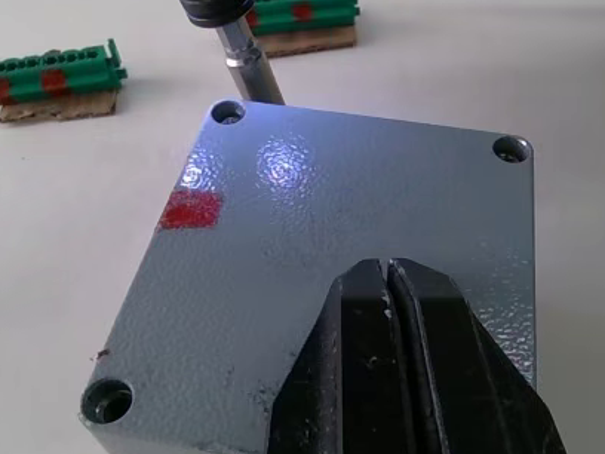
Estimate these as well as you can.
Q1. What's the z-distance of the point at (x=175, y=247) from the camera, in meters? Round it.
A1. Approximately 0.11 m.

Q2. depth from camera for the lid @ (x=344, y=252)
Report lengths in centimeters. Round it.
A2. Approximately 11 cm.

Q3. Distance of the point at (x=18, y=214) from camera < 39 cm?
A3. Yes.

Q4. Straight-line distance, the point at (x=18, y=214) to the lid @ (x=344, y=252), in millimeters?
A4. Approximately 132 mm.

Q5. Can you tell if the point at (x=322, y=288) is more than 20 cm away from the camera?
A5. No.

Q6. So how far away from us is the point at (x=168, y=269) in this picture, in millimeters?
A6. Approximately 111 mm.

